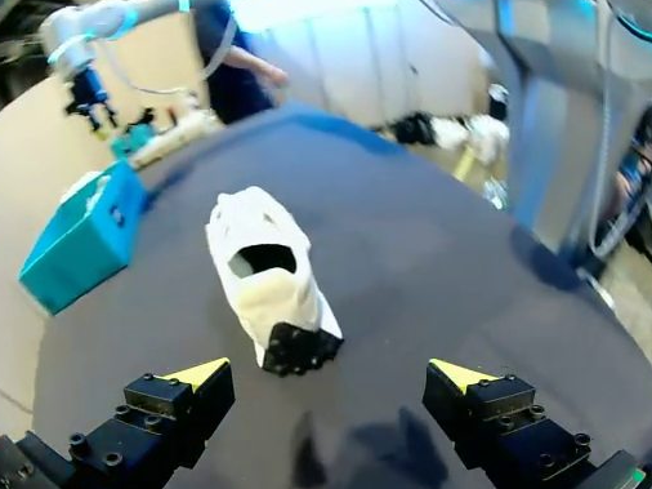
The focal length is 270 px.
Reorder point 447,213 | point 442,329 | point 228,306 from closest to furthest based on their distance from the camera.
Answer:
point 442,329 < point 228,306 < point 447,213

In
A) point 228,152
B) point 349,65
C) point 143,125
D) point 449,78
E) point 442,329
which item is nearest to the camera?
point 442,329

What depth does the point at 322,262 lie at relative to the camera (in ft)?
1.188

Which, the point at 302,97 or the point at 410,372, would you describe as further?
the point at 302,97

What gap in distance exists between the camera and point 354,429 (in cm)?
20.4

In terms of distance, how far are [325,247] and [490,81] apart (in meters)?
2.958

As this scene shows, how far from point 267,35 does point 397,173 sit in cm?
197.3

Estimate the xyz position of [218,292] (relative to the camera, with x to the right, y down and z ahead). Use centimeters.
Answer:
(-15.1, 6.5, 35.6)

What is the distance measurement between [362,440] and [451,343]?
0.131 meters

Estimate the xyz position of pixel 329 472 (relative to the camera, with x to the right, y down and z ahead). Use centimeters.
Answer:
(0.2, 19.8, 17.6)

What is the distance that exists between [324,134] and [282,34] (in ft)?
5.538

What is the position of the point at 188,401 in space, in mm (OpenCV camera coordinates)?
(-43, 48, 67)

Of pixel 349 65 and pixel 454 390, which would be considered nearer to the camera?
pixel 454 390

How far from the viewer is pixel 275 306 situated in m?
0.202

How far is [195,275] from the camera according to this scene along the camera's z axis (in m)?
0.390

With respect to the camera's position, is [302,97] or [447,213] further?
[302,97]

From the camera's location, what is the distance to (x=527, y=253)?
303 millimetres

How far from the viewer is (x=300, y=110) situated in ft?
3.028

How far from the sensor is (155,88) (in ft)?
5.628

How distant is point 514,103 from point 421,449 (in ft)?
2.560

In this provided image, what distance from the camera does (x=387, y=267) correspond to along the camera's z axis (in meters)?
0.335

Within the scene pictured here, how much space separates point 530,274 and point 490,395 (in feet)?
1.004

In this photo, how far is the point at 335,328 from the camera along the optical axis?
0.273 meters
